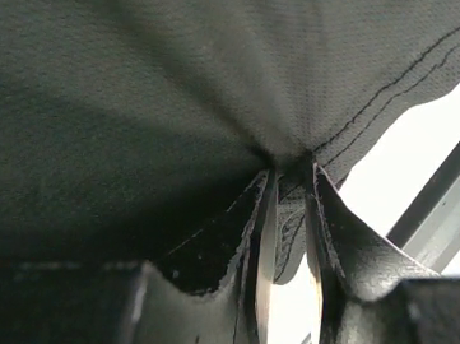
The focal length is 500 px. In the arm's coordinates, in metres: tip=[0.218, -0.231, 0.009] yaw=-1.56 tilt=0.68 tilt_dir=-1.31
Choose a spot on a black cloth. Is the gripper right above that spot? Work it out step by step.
Black cloth: at (139, 7)
Spot straight below the gripper: (273, 166)
Gap right in the image ≈ -0.029 m
Gap up in the image ≈ 0.065 m
Image right, in the arm's axes = (cos(yaw), sin(yaw)) = (cos(-1.56), sin(-1.56)) = (0.011, -1.000)
Image up, in the arm's axes = (-sin(yaw), cos(yaw)) = (1.000, 0.011)
Move = gap right × image right + gap up × image up = -0.029 × (0.011, -1.000) + 0.065 × (1.000, 0.011) = (0.065, 0.030) m
New position = tip + move = (0.218, -0.231) + (0.065, 0.030) = (0.283, -0.201) m
Length of the move = √(0.065² + 0.030²) = 0.072 m
Lined up (within 0.02 m)? 0.072 ≥ 0.02, so no
